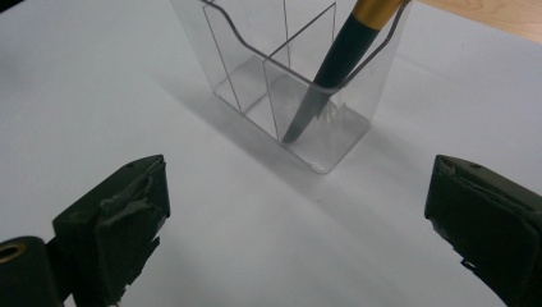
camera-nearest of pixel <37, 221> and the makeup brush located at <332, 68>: makeup brush located at <332, 68>
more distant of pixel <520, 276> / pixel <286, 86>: pixel <286, 86>
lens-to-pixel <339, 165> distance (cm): 19
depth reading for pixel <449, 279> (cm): 15
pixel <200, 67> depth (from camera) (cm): 26
